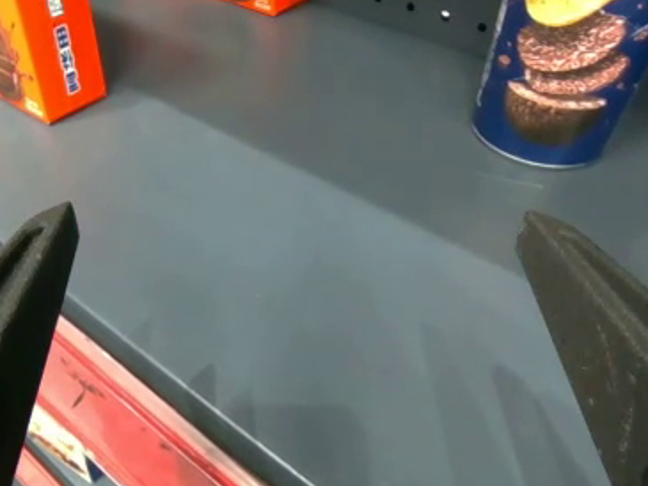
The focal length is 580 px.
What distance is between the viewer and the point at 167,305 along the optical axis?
0.783ft

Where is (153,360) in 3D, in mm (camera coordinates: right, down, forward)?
(-64, 45, 220)

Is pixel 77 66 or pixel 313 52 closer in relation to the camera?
pixel 77 66

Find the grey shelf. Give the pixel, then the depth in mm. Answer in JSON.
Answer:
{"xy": [281, 227], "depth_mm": 274}

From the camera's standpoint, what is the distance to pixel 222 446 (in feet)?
0.675

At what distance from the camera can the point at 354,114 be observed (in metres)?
0.342

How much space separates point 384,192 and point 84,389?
0.542 ft

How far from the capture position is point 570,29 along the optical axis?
0.895 ft

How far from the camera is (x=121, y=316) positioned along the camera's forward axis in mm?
233

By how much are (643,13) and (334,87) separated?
6.27 inches

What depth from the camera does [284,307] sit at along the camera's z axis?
0.797 ft

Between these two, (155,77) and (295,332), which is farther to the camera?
(155,77)

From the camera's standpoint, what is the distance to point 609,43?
0.899ft

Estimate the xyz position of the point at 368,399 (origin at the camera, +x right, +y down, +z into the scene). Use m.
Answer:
(0.016, 0.057, 0.218)

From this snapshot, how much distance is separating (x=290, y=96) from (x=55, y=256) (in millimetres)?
261

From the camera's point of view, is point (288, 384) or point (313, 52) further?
point (313, 52)

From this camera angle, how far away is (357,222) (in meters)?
0.280

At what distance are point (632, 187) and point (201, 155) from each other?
0.219 metres
